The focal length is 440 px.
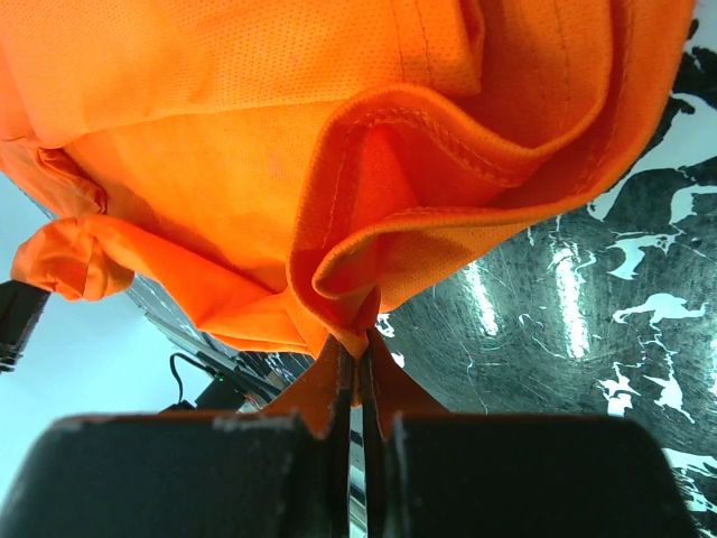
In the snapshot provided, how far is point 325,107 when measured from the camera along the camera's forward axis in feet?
0.428

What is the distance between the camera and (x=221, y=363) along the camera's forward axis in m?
0.695

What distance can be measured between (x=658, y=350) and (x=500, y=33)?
97mm

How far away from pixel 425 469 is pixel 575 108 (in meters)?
0.082

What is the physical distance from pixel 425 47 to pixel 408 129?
18 millimetres

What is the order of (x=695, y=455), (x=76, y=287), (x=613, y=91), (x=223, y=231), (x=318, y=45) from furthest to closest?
(x=76, y=287), (x=223, y=231), (x=695, y=455), (x=318, y=45), (x=613, y=91)

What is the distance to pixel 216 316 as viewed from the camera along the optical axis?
0.270 meters

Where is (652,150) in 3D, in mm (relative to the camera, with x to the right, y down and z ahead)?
(57, -24, 86)

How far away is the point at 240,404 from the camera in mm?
698

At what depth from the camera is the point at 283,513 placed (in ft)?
0.108

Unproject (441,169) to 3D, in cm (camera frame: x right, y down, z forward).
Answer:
(1.9, -2.5, 10.6)

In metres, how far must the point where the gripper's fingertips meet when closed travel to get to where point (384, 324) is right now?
0.072

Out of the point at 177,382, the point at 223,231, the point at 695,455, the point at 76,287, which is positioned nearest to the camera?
the point at 695,455

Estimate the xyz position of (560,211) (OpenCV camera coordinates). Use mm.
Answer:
(40, -13, 88)

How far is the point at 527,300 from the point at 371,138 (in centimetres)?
7.5

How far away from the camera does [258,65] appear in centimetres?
12.1

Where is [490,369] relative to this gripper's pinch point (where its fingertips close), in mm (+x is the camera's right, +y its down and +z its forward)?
(57, 22, 40)

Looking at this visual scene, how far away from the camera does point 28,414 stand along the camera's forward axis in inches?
29.82

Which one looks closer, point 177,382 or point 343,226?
point 343,226

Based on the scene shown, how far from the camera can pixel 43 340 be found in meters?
0.748

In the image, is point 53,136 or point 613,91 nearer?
point 613,91

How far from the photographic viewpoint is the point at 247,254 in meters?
0.251

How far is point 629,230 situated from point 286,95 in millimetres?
95

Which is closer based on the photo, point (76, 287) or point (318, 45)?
point (318, 45)

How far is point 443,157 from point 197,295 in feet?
0.702

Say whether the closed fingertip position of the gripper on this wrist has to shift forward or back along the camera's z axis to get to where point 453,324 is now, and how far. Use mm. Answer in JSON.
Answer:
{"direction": "forward", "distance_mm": 32}

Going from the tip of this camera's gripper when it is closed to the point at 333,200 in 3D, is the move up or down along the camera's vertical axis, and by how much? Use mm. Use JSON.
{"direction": "up", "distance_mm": 38}
